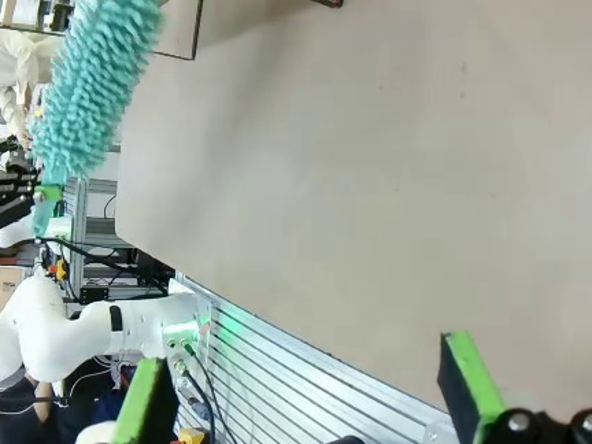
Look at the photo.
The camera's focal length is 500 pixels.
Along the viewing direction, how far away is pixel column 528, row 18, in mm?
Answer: Pixel column 528, row 18 sits about 333 millimetres away.
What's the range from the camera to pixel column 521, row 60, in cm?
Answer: Estimated at 34 centimetres.
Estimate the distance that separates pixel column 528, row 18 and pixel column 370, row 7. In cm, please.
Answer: roughly 19 centimetres
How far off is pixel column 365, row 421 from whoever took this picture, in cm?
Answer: It's roughly 66 centimetres from the lens.
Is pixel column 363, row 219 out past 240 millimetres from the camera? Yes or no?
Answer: yes
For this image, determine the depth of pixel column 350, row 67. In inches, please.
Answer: 20 inches.
